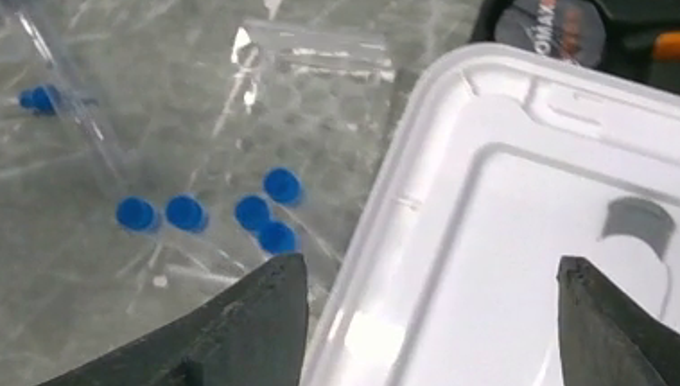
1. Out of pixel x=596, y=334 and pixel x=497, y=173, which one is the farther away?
pixel x=497, y=173
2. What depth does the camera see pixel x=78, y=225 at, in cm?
42.3
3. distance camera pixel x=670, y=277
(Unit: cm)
30.7
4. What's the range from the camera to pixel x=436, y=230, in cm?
33.2
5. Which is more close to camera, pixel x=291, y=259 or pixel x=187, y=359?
pixel x=187, y=359
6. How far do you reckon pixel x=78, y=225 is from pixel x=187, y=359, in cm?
34.7
